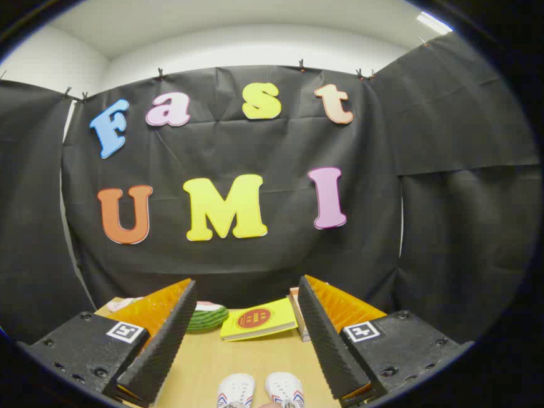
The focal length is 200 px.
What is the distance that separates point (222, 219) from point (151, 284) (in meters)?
0.52

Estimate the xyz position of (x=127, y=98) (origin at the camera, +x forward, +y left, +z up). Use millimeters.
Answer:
(750, 786, 688)

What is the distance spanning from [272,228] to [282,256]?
149 millimetres

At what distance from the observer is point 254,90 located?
0.87 meters

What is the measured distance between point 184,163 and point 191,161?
0.03 metres

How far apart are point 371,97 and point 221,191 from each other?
1.10 metres

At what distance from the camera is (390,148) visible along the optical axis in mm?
942

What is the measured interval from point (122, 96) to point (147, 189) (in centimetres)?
70.3

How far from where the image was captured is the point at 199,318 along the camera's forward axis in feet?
1.79

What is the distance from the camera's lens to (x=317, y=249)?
87.6cm

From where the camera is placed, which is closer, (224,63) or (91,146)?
(91,146)

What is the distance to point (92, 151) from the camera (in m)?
0.72

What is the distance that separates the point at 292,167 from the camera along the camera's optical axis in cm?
88.1

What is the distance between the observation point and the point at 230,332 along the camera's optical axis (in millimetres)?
545

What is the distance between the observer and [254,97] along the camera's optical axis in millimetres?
867

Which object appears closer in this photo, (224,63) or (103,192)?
(103,192)

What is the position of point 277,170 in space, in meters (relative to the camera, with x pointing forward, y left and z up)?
(0.875, -0.028, 0.167)

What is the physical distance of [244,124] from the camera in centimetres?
86.1

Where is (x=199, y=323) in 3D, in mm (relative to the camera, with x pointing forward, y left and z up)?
(536, 232, -473)

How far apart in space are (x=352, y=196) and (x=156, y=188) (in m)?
0.92
